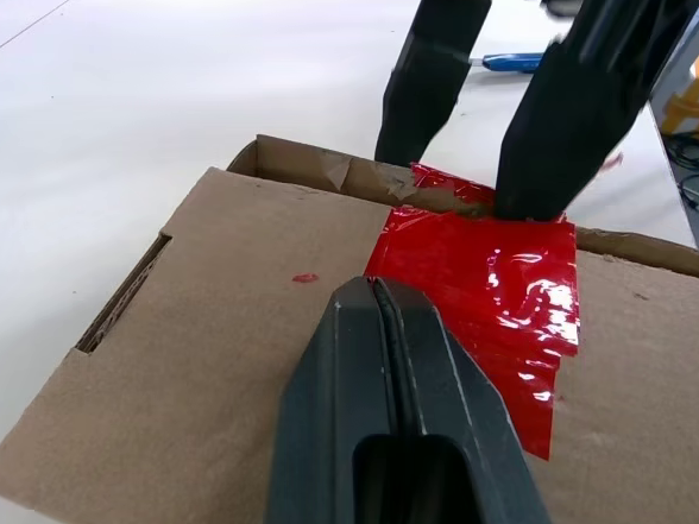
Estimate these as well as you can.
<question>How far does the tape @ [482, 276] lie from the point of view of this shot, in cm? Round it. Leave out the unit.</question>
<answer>11</answer>
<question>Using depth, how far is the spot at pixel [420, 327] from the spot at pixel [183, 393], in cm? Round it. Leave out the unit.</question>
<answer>5</answer>
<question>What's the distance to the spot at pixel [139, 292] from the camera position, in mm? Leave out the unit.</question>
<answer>102</answer>
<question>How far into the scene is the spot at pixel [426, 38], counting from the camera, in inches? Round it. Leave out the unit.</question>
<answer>6</answer>
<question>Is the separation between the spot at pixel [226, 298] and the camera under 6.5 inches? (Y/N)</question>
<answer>Y</answer>
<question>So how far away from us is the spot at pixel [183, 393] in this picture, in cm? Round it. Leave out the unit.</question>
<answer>9</answer>
